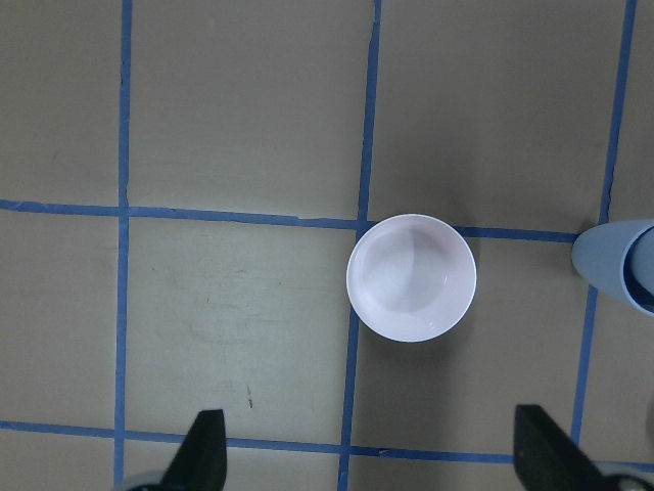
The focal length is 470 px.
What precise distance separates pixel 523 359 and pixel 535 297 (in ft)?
0.218

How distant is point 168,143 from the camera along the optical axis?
1.543 feet

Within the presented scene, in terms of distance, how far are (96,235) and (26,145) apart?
0.370ft

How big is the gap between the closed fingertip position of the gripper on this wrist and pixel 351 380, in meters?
0.343

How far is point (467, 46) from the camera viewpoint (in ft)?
1.495

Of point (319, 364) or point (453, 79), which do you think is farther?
point (319, 364)

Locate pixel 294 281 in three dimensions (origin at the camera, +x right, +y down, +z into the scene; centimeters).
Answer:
(-3.8, 3.8, 48.4)

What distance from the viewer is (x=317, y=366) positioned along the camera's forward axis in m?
0.493

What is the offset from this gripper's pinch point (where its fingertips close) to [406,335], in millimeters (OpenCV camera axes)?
(59, 27, 288)

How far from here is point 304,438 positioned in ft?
1.646

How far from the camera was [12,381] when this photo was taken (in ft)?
1.641

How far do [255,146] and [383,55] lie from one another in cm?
15.2

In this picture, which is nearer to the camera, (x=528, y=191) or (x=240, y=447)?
(x=528, y=191)

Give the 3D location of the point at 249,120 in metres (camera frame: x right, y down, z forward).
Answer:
(-0.081, -0.123, 0.467)

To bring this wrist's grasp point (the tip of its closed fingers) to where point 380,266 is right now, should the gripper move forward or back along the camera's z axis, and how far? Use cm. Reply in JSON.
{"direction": "forward", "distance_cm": 31.7}

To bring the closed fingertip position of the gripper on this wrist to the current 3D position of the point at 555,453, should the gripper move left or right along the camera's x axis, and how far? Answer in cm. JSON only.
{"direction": "right", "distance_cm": 4.4}

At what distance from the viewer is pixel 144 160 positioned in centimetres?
47.3

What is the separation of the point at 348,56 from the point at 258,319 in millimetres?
277

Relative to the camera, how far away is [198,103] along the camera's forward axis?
466 mm

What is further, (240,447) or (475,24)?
(240,447)

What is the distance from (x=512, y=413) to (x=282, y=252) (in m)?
0.294

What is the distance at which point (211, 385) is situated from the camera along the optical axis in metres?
0.497

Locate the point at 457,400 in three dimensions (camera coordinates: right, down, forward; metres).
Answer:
(0.131, 0.163, 0.494)

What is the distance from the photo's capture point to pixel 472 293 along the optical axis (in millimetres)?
435

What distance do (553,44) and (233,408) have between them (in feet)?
1.596
